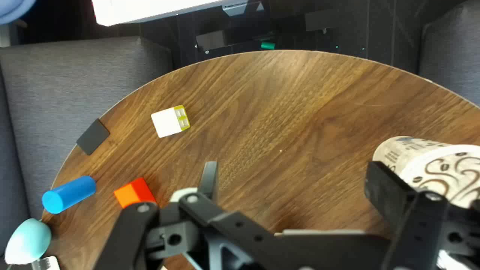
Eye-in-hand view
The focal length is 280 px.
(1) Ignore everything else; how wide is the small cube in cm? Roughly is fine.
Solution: 4
